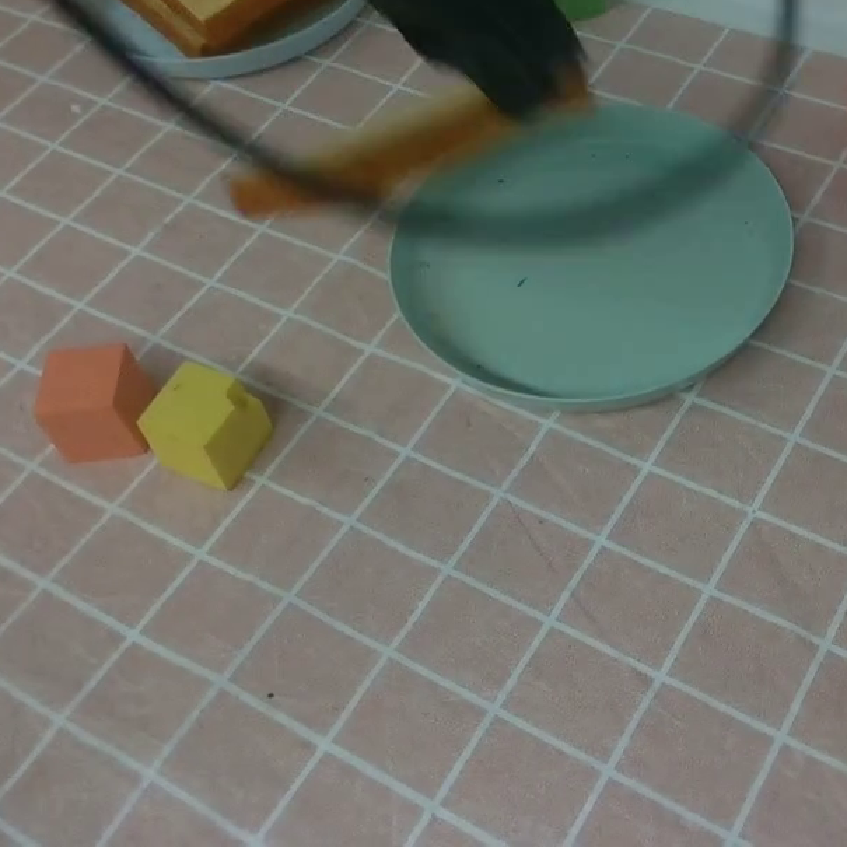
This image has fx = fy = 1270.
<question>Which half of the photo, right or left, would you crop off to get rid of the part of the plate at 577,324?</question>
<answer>Right.</answer>
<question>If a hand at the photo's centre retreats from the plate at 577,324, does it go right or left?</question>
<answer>Left.</answer>
